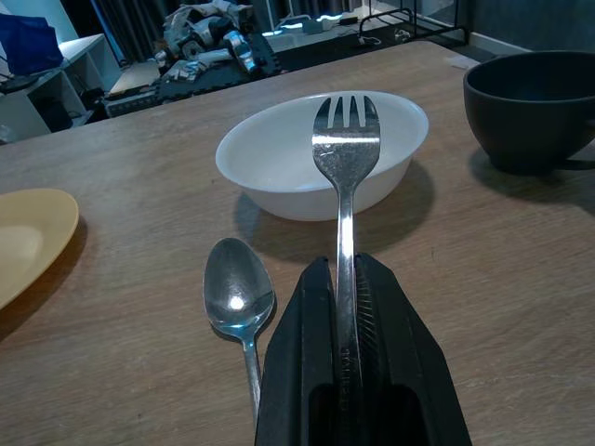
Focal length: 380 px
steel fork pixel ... 344,153
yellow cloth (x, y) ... not found
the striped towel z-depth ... not in frame
